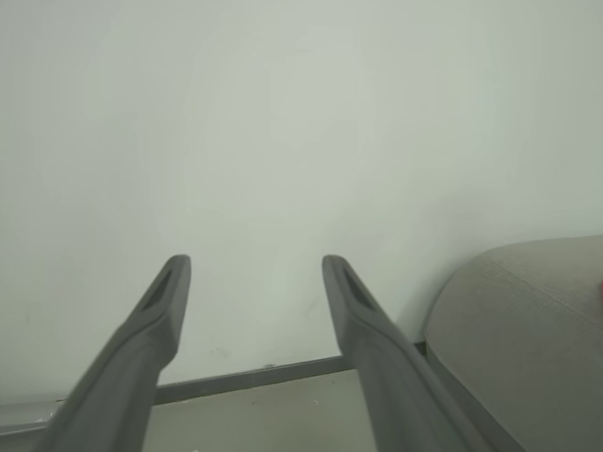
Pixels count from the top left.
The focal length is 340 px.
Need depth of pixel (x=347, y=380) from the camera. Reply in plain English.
From where the picture was taken, pixel (x=347, y=380) is about 73.1 cm away.
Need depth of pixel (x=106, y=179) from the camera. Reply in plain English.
From where the picture was taken, pixel (x=106, y=179) is about 40.2 cm away.
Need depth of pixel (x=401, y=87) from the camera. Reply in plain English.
From where the picture was taken, pixel (x=401, y=87) is about 49.4 cm away.
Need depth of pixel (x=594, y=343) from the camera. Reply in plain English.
From where the picture was taken, pixel (x=594, y=343) is about 46.0 cm away.
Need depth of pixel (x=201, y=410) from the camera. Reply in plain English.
From where the picture was taken, pixel (x=201, y=410) is about 60.9 cm away.
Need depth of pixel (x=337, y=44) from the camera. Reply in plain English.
From where the picture was taken, pixel (x=337, y=44) is about 43.3 cm away.
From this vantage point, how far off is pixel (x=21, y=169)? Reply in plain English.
Pixel (x=21, y=169) has a depth from the camera of 35.8 cm.
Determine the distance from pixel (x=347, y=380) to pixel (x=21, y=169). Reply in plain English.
The distance from pixel (x=347, y=380) to pixel (x=21, y=169) is 69.5 cm.
